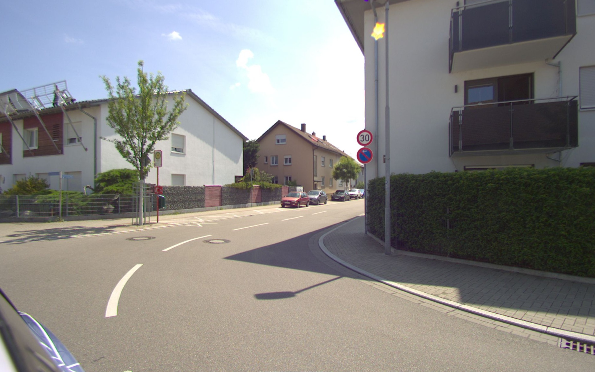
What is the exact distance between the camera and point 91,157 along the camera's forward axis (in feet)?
58.6

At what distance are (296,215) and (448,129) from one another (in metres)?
11.8

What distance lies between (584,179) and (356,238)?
6.47 meters

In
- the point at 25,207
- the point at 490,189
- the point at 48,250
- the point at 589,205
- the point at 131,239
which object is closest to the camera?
the point at 589,205

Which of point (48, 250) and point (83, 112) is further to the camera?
point (83, 112)

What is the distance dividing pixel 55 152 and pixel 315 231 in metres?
17.4

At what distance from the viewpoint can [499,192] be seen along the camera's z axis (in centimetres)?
620

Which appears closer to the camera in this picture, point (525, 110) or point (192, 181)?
point (525, 110)

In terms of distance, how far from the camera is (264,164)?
141 feet

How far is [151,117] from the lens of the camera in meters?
12.2

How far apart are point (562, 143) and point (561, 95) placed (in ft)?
3.88

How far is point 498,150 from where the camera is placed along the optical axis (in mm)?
8706

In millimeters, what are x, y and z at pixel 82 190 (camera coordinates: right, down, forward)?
(-12361, 332, 18141)

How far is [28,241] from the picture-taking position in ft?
31.5

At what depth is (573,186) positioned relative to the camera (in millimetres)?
5371

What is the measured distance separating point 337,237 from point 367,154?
311 cm

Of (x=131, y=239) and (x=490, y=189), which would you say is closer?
(x=490, y=189)

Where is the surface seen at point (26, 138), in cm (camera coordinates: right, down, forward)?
(-1799, -306, 2091)

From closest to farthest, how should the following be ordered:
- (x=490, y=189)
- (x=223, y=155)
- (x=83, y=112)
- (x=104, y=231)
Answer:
(x=490, y=189), (x=104, y=231), (x=83, y=112), (x=223, y=155)

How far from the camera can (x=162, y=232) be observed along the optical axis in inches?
458

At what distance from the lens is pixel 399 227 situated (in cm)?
786

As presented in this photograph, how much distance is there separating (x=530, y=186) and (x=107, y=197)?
17.4 meters

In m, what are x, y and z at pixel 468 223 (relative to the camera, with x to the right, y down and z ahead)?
(3.75, 0.80, 6.61)
